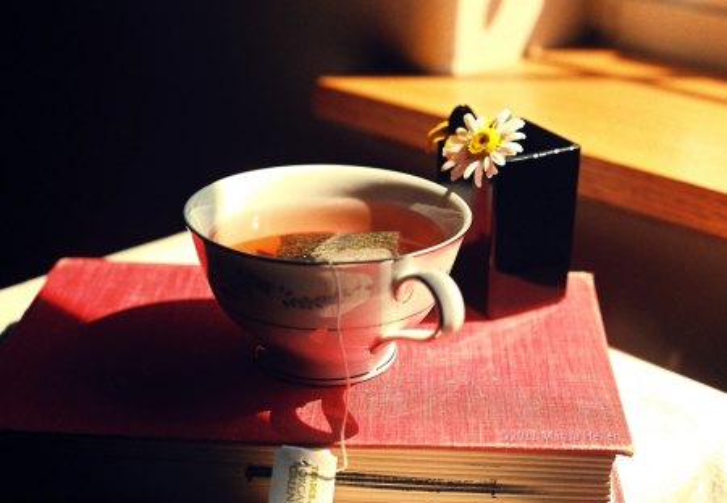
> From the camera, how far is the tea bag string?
It's about 50.7 cm away.
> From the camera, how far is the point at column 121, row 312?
It's about 57.6 cm away.
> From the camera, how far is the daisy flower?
It's about 55.4 cm away.
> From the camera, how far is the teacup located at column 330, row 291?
It's about 47.5 cm away.
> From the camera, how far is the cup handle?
It's about 46.8 cm away.
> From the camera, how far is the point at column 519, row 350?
It's about 55.6 cm away.
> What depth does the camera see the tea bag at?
About 51.5 cm from the camera.
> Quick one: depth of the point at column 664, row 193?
It's 71.4 cm away.
